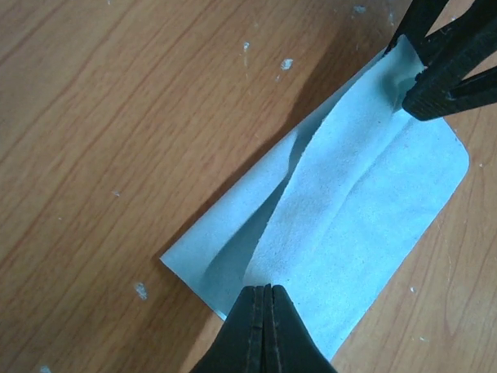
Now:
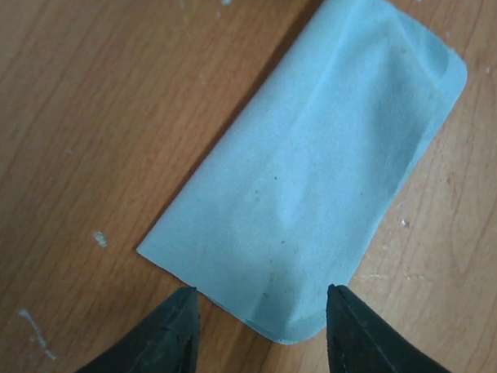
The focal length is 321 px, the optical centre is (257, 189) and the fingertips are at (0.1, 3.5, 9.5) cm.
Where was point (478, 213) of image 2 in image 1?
[466, 285]
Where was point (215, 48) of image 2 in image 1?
[272, 110]
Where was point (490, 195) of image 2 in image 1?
[475, 270]
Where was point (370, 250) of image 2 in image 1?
[384, 314]
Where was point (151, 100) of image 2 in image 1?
[208, 151]
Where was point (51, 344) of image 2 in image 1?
out of view
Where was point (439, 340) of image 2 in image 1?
out of view
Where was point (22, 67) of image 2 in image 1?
[75, 96]
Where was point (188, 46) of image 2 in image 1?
[248, 104]
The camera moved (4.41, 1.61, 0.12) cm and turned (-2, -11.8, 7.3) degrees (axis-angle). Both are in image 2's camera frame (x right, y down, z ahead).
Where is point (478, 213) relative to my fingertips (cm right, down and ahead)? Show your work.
Match in image 1: (466, 285)
Lens distortion: small
Corrected for the turn = (466, 285) rotated by (2, 11.8, -7.3) degrees = (586, 253)
Parallax in x = 586 - 478 = 108 px
Pixels from centre = 586 - 257 = 329 px
Depth = (focal length × move right - pixels from centre × move ahead) / parallax = (321 × 4.41 - 329 × 0.12) / 108 = (1415.61 - 39.48) / 108 = 1376.13 / 108 = 12.7 cm
Right of the camera ≈ 8.9 cm
Down from the camera ≈ 1.0 cm
From the fingertips = (right, down, depth) - fingertips = (8.9, 1.0, 12.7) - (0.1, 3.5, 9.5) = (8.8, -2.5, 3.2) cm
Between the fingers? no
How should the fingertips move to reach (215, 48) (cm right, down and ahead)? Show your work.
Match in image 1: (272, 110)
Lens distortion: small
Corrected for the turn = (272, 110) rotated by (2, 11.8, -7.3) degrees = (329, 90)
Parallax in x = 329 - 215 = 114 px
Pixels from centre = 329 - 257 = 72 px
Depth = (focal length × move right - pixels from centre × move ahead) / parallax = (321 × 4.41 - 72 × 0.12) / 114 = (1415.61 - 8.64) / 114 = 1406.97 / 114 = 12.3 cm
Right of the camera = (x - centre x) × depth / focal length = (215 - 257) × 12.3 / 321 = -1.6 cm
Down from the camera = (y - centre y) × depth / focal length = (48 - 189) × 12.3 / 321 = -5.4 cm
From the fingertips = (right, down, depth) - fingertips = (-1.6, -5.4, 12.3) - (0.1, 3.5, 9.5) = (-1.7, -8.9, 2.8) cm
Between the fingers? no
